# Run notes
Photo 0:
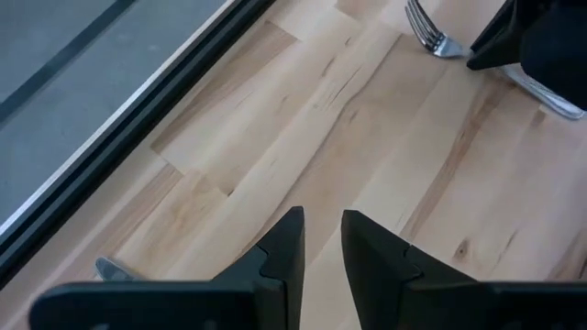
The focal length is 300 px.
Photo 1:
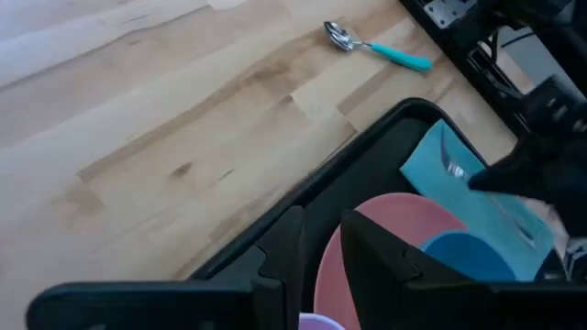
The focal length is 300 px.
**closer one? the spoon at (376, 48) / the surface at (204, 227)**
The surface at (204, 227)

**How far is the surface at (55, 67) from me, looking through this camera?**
10.3 in

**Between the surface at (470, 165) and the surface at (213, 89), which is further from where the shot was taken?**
The surface at (470, 165)

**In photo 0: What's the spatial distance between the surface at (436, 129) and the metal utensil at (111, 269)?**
11.8 in

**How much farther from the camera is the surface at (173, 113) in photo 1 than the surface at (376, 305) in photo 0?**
8.4 in

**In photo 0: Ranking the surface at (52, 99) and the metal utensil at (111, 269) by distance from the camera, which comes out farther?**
The surface at (52, 99)

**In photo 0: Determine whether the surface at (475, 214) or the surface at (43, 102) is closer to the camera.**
The surface at (475, 214)

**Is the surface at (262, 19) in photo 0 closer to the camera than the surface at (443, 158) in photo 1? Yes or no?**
Yes

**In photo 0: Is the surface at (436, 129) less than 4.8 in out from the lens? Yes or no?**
No

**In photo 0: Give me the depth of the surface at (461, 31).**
11.6 in

